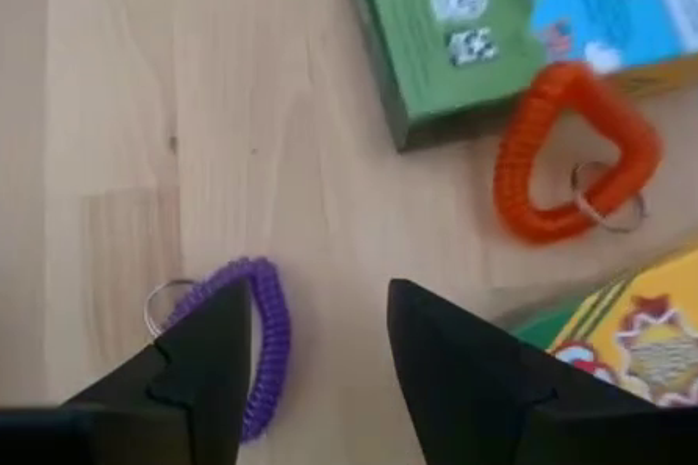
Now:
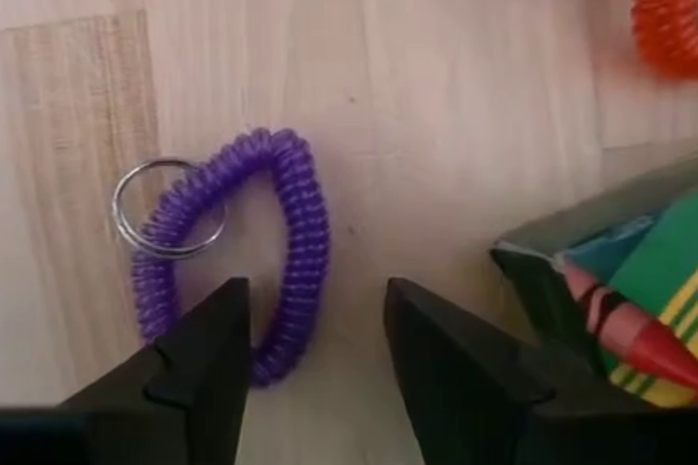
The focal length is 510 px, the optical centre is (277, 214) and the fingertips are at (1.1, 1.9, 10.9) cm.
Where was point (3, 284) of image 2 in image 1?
[67, 367]
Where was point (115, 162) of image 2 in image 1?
[151, 282]
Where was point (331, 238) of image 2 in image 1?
[291, 333]
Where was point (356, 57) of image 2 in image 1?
[318, 219]
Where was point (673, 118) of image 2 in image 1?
[537, 269]
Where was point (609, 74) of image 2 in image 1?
[491, 238]
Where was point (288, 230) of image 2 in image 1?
[263, 327]
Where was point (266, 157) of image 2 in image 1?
[248, 275]
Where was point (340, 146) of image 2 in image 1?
[306, 275]
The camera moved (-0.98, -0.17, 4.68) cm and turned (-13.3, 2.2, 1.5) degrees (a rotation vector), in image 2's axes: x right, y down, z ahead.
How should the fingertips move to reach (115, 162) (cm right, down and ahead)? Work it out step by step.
Match in image 1: (151, 282)
Lens distortion: small
Corrected for the turn = (151, 282) rotated by (13.3, -2.2, -1.5) degrees = (131, 167)
Disparity in x = 131 - 115 = 16 px
Pixels from centre = 131 - 277 = -146 px
Depth = (focal length * move right - pixels from centre * move ahead) / disparity = (510 * (-0.98) - (-146) * 4.68) / 16 = (-499.8 - (-683.28)) / 16 = 183.48 / 16 = 11.5 cm
Right of the camera = (x - centre x) * depth / focal length = (115 - 277) * 11.5 / 510 = -3.7 cm
Down from the camera = (y - centre y) * depth / focal length = (162 - 214) * 11.5 / 510 = -1.2 cm
From the fingertips = (right, down, depth) - fingertips = (-3.7, -1.2, 11.5) - (1.1, 1.9, 10.9) = (-4.8, -3.1, 0.6) cm
Between the fingers? no
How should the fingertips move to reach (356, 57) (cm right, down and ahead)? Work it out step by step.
Match in image 1: (318, 219)
Lens distortion: small
Corrected for the turn = (318, 219) rotated by (13.3, -2.2, -1.5) degrees = (298, 98)
Disparity in x = 298 - 356 = -58 px
Pixels from centre = 298 - 277 = 21 px
Depth = (focal length * move right - pixels from centre * move ahead) / disparity = (510 * (-0.98) - 21 * 4.68) / (-58) = (-499.8 - 98.28) / (-58) = -598.08 / (-58) = 10.3 cm
Right of the camera = (x - centre x) * depth / focal length = (356 - 277) * 10.3 / 510 = 1.6 cm
Down from the camera = (y - centre y) * depth / focal length = (57 - 214) * 10.3 / 510 = -3.2 cm
From the fingertips = (right, down, depth) - fingertips = (1.6, -3.2, 10.3) - (1.1, 1.9, 10.9) = (0.5, -5.1, -0.6) cm
Between the fingers? no
